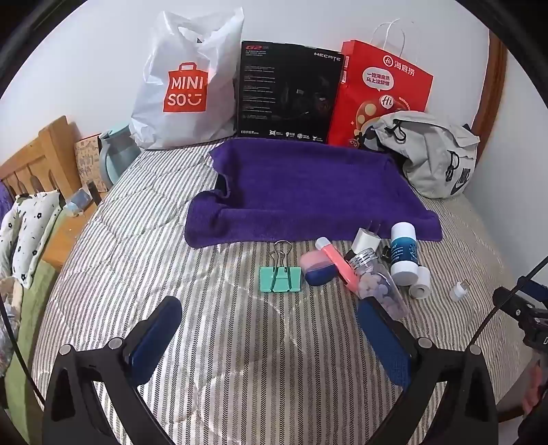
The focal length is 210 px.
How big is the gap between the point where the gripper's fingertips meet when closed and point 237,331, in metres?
0.079

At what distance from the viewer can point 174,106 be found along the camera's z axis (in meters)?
0.316

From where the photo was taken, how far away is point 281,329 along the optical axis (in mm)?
185

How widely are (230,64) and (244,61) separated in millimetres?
34

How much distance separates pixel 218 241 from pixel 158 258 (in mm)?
77

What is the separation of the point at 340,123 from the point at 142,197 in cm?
42.5

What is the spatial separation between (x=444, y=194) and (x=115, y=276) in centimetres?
61.4

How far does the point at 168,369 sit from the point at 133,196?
0.915 ft

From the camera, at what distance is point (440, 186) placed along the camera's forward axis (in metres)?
0.333

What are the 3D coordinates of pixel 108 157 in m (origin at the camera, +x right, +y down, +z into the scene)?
(-0.387, -0.190, 0.362)

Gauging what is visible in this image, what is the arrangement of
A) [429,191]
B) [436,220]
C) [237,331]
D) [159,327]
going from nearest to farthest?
[159,327] → [237,331] → [436,220] → [429,191]

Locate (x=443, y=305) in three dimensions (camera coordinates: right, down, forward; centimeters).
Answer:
(23.6, 9.3, 20.3)

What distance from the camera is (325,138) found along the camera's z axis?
1.454 feet

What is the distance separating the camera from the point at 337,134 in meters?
0.420

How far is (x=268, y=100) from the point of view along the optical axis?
0.381m

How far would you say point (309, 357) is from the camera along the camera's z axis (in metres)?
0.167

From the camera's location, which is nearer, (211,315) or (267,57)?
(211,315)

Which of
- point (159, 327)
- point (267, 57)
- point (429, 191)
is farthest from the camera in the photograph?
point (429, 191)

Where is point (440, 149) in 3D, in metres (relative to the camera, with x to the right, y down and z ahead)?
(0.336, -0.173, 0.287)

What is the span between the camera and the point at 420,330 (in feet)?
0.597

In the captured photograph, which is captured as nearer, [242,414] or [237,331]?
[242,414]

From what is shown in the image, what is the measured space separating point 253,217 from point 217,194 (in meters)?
0.056

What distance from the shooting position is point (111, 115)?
452 millimetres

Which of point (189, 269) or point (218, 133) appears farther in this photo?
point (218, 133)

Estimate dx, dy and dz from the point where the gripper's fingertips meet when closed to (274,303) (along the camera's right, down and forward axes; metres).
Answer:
(0.004, 0.032, 0.072)

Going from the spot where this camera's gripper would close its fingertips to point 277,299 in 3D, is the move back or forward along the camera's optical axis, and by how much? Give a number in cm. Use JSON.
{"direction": "forward", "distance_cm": 7.6}

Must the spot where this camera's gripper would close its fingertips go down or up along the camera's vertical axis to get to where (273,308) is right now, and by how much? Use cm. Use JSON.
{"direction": "down", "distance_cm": 3.6}
